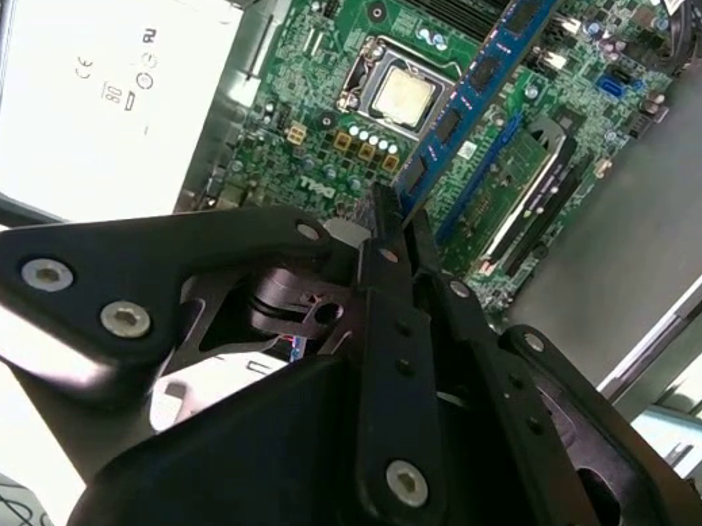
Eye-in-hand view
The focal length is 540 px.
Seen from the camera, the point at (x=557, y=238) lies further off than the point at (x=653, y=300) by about 5 inches.
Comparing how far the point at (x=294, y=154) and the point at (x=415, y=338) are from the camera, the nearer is the point at (x=415, y=338).
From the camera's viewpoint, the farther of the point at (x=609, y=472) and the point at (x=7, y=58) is the point at (x=7, y=58).
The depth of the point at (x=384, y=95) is 14 inches.
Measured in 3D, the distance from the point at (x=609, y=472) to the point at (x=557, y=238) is 13 inches.
